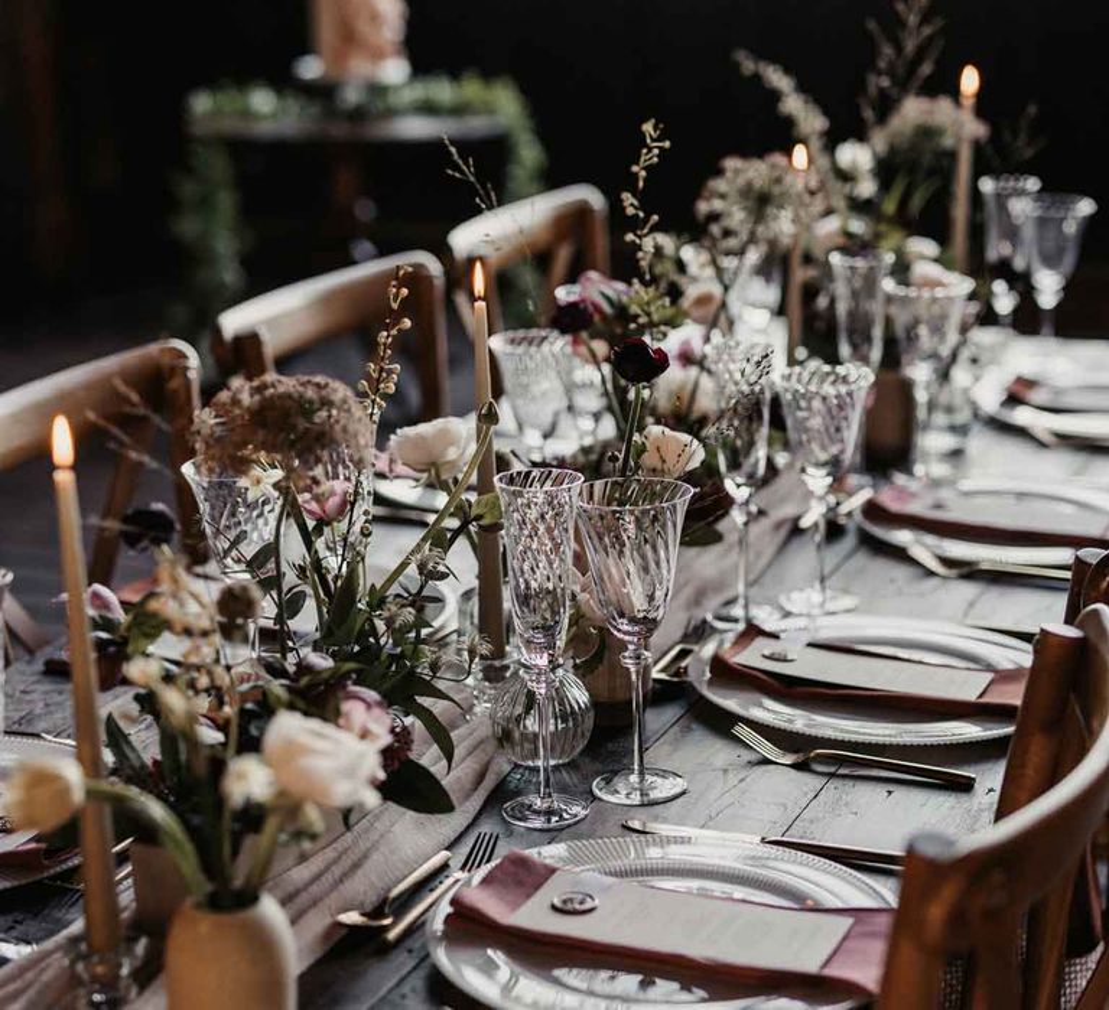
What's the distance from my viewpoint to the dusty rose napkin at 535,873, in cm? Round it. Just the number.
168
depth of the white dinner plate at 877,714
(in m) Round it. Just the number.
2.00
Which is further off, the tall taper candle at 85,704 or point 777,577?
point 777,577
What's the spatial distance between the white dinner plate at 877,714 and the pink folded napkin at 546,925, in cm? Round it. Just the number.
47
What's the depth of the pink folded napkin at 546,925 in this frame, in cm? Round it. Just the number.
161
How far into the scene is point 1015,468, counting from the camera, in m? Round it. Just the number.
2.75
